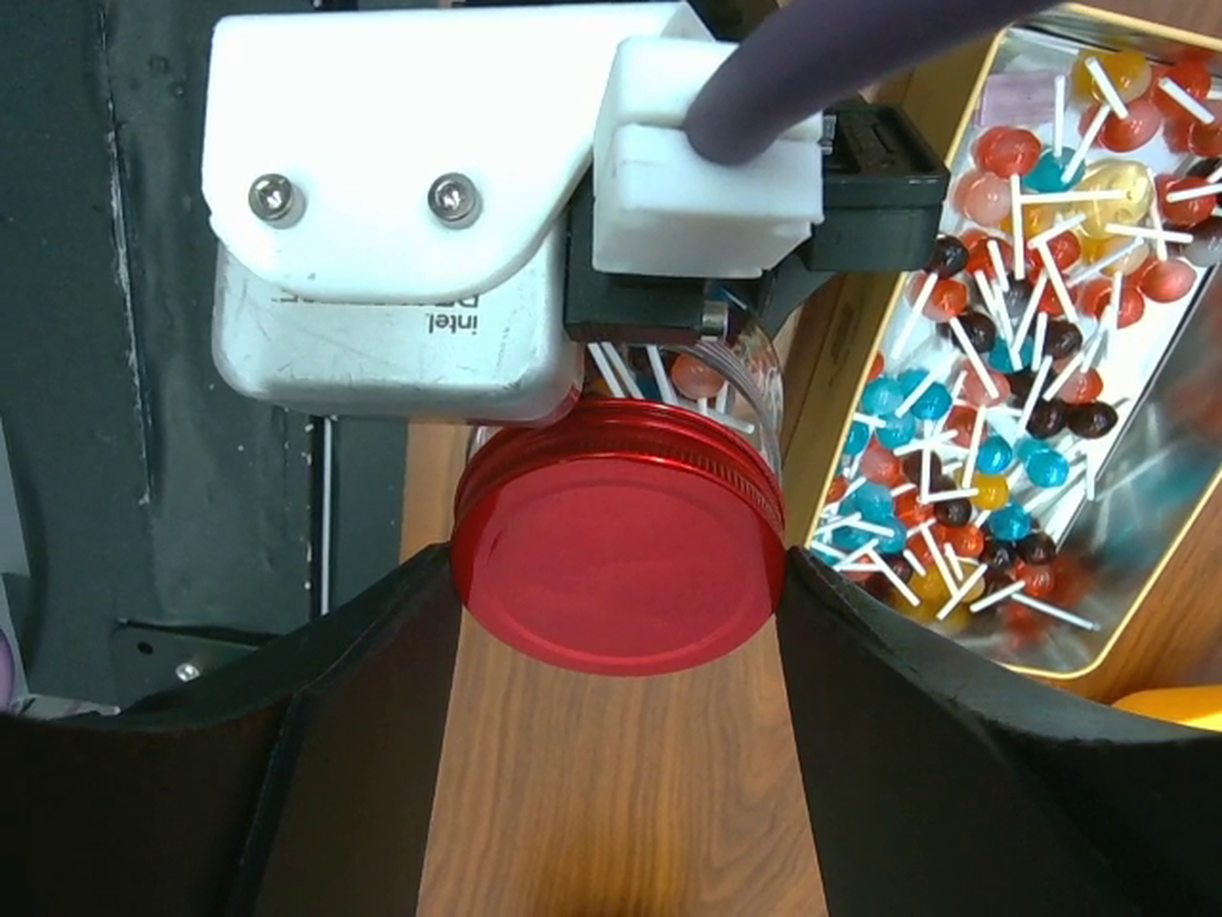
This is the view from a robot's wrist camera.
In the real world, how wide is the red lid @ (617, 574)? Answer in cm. 5.9
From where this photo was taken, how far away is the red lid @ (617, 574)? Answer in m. 0.139
